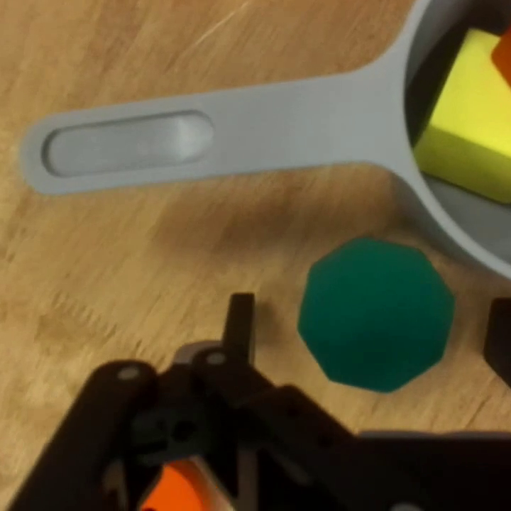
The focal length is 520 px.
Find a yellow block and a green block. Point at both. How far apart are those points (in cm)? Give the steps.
Yellow block: pixel (485, 150), depth ≈ 13.1 cm
Green block: pixel (377, 304), depth ≈ 12.7 cm
Offset across the image ≈ 4.8 cm
Depth offset = 13.1 − 12.7 = 0.4 cm
Straight-line distance = √(offset across the image² + depth offset²) = √(4.8² + 0.4²) = 4.8 cm
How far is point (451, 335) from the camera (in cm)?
16.6
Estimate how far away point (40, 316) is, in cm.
17.8
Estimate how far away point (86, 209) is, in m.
0.177
